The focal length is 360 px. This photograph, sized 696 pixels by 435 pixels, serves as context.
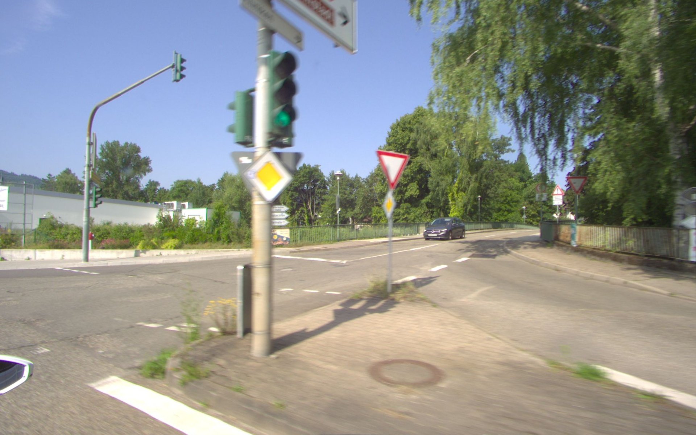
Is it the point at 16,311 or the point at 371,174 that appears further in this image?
the point at 371,174

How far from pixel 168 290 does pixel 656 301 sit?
10.4 m

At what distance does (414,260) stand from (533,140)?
7.20 m

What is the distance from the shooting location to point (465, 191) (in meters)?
43.4

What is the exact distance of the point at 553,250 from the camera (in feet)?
50.6

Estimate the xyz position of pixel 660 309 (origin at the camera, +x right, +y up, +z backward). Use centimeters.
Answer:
(545, -144, -623)

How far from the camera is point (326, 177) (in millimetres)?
66295

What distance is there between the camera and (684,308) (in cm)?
627

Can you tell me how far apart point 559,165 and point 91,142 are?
66.1 feet

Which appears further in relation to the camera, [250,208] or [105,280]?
[250,208]

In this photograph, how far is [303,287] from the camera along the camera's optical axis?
8508mm

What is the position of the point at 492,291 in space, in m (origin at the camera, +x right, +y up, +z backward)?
(3.09, -1.40, -7.64)

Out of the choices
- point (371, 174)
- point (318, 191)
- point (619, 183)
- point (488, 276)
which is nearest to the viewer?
point (488, 276)

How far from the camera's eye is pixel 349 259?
13998 mm

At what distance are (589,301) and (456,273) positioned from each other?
387cm

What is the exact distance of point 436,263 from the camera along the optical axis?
1255 cm

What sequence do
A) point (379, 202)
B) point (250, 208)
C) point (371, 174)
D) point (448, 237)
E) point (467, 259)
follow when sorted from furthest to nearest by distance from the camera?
point (250, 208) > point (371, 174) > point (379, 202) > point (448, 237) > point (467, 259)

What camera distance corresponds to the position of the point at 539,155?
1595 cm

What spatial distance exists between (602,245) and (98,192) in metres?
19.5

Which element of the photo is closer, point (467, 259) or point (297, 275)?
point (297, 275)

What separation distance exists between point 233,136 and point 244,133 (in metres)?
0.27

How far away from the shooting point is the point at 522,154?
16.2 metres

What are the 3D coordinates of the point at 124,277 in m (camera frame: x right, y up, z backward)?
(-6.75, -1.55, -10.70)
